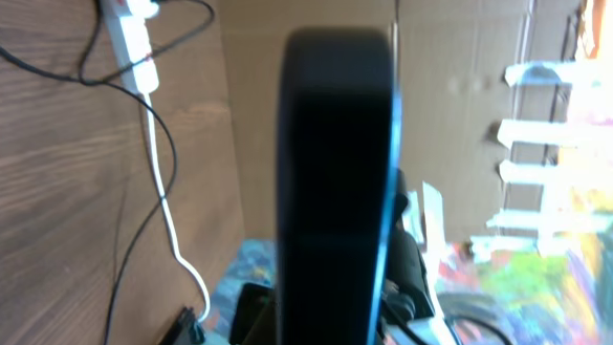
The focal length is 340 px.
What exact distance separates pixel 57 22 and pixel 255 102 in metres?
0.572

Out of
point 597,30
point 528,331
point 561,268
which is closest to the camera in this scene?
point 597,30

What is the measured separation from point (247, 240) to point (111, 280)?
622 millimetres

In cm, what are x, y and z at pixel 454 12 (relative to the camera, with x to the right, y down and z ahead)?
(35.1, -38.1, 81.3)

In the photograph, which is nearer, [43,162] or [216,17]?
[43,162]

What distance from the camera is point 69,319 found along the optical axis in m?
0.392

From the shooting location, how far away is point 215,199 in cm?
82.7

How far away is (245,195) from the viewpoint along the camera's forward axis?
3.378 ft

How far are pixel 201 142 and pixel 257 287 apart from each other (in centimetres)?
58.9

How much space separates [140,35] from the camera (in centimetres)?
50.4

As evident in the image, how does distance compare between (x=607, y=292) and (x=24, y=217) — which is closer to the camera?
(x=24, y=217)

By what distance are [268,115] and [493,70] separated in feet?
1.908

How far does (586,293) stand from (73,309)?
126.9 cm

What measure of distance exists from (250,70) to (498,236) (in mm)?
836

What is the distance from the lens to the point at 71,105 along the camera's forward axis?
40.5 cm

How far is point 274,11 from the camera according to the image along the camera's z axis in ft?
2.831

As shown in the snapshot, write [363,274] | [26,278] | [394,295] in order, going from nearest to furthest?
[363,274] → [394,295] → [26,278]

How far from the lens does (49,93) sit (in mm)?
376

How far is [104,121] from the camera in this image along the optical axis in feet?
1.500

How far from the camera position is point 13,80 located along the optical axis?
0.335m

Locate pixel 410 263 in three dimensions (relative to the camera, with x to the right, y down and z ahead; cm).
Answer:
(9.1, 8.0, 29.8)

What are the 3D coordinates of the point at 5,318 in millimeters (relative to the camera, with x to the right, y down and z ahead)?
(-289, 140, 320)

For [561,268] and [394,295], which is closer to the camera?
[394,295]
